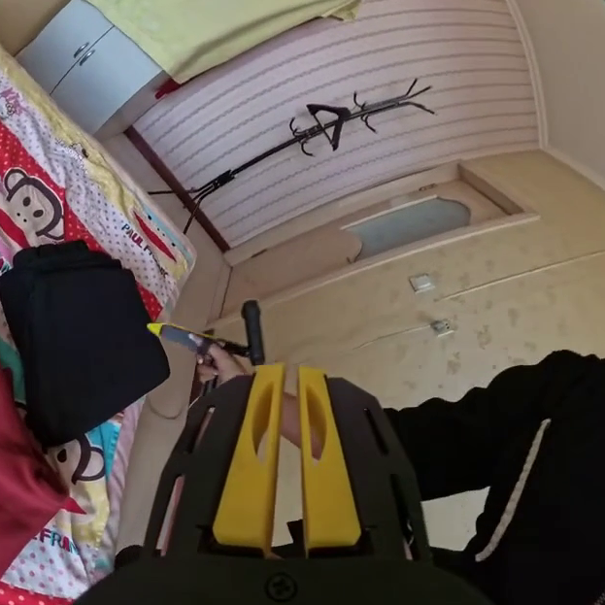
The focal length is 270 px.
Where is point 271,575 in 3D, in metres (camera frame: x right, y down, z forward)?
(-0.006, 0.053, 0.036)

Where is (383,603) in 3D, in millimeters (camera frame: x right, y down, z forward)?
(17, 56, 30)

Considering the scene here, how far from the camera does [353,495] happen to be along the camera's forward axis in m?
0.061

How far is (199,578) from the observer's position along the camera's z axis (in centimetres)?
3.3

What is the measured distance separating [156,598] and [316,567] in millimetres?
35

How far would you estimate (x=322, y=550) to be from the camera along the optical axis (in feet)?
0.156

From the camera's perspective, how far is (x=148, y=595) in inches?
1.06

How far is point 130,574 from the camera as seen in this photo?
3.1 centimetres

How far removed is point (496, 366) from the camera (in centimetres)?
92.2

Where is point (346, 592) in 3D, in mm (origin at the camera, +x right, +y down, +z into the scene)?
(9, 55, 32)

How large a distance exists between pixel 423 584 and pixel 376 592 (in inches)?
0.43

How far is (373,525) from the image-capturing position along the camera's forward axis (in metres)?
0.052

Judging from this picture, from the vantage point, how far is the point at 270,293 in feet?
6.147

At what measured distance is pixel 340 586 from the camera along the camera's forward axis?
3.4cm
